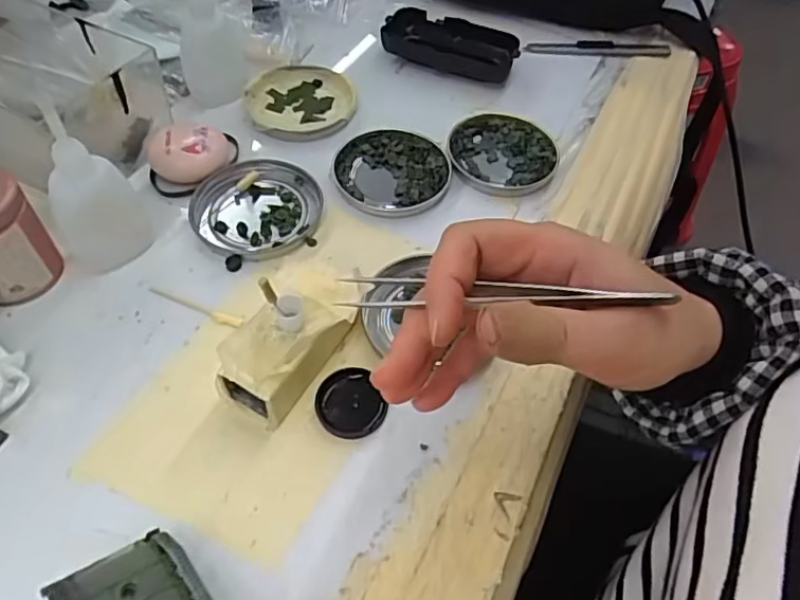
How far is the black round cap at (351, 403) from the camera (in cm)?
31.1
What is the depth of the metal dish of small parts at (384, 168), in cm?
42.1
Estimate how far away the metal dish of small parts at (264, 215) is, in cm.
39.1
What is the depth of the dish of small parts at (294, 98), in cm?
46.3
